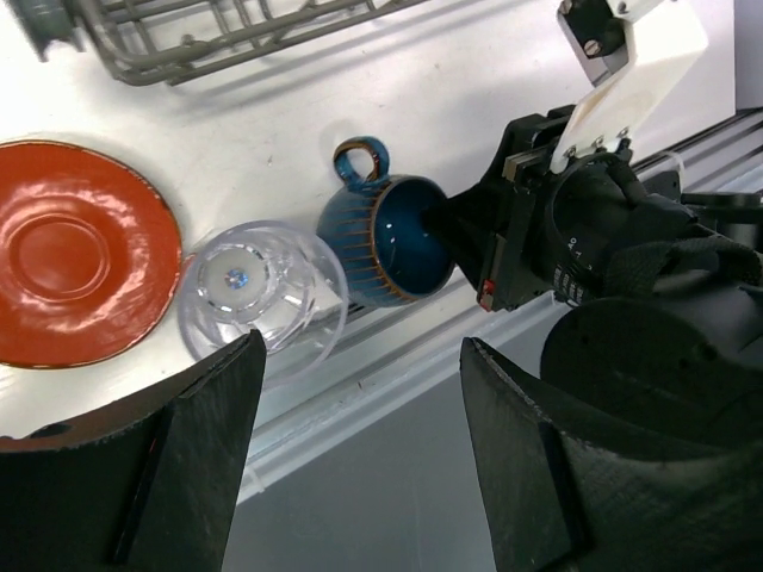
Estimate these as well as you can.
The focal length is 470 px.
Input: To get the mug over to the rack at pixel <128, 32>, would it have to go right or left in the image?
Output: left
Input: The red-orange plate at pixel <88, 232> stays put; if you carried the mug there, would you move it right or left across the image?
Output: left
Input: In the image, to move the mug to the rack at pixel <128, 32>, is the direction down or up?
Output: up
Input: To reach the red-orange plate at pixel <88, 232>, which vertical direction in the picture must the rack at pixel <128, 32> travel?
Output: down
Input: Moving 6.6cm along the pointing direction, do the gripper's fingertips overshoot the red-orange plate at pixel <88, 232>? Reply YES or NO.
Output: NO
